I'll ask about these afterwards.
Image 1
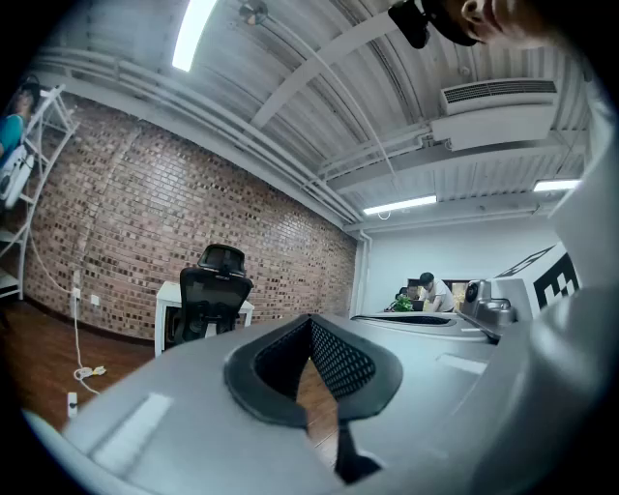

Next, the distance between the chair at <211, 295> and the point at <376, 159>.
It comes to 7.6 ft.
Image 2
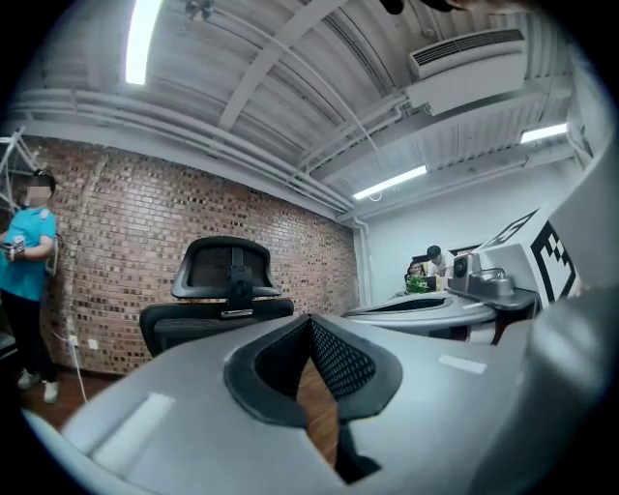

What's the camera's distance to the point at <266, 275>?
Roughly 1.7 ft from the viewpoint.
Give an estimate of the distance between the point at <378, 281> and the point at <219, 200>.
My estimate is 10.8 ft.
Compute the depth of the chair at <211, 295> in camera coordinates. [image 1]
2.8 ft or so.
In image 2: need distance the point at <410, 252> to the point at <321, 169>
About 8.0 ft.
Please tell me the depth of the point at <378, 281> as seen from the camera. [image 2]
Around 10.0 ft.
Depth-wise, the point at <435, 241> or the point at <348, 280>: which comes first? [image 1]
Closer: the point at <435, 241>
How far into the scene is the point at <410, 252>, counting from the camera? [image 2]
It's about 8.9 ft away.
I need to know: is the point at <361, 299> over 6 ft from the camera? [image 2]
yes
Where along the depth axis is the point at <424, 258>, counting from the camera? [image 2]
I'd estimate 8.2 ft.
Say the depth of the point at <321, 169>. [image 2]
The depth is 7.6 ft.
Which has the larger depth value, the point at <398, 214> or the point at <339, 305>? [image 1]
The point at <339, 305> is further away.
